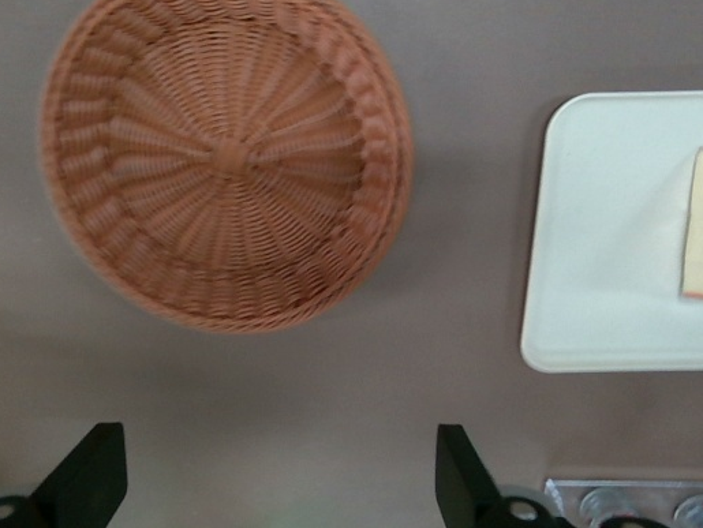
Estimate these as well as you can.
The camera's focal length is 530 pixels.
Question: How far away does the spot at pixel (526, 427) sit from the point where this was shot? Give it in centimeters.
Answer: 57.3 centimeters

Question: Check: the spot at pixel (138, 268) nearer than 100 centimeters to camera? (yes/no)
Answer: yes

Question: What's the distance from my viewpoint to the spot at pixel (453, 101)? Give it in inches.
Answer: 17.7 inches

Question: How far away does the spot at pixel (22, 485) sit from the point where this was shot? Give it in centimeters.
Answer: 59.0 centimeters

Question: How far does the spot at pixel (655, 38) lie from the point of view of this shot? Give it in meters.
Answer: 0.435 meters

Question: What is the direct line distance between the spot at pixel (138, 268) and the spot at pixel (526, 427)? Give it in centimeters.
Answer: 42.6 centimeters

